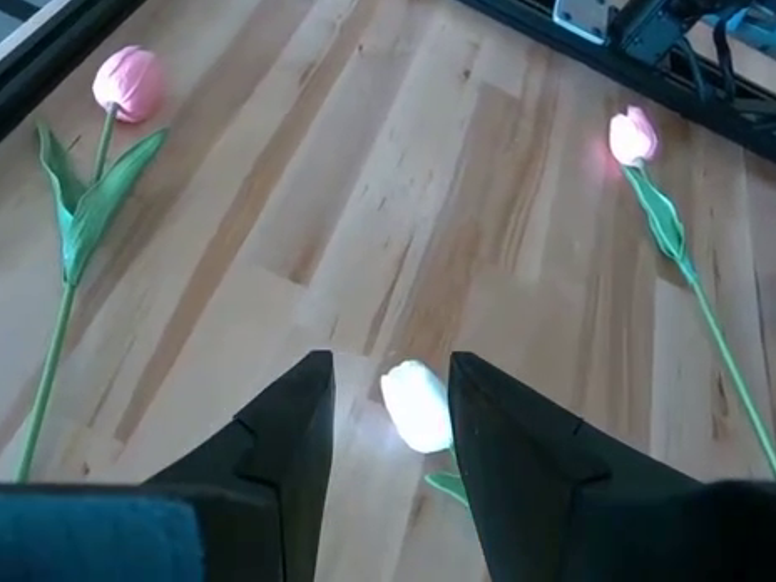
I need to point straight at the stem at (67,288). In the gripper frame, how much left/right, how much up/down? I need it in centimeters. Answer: Shift 14.6 cm left and 3.4 cm down.
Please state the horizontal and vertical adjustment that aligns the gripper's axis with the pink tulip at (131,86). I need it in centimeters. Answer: Move 13.3 cm left and 5.7 cm up.
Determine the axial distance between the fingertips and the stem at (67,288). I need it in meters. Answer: 0.146 m in the pointing direction.
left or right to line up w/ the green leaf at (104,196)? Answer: Pretty sure it's left.
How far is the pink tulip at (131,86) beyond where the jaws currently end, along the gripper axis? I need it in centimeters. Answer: 22.6 cm.
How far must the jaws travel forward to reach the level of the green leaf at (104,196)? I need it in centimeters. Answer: 17.8 cm from the fingertips.
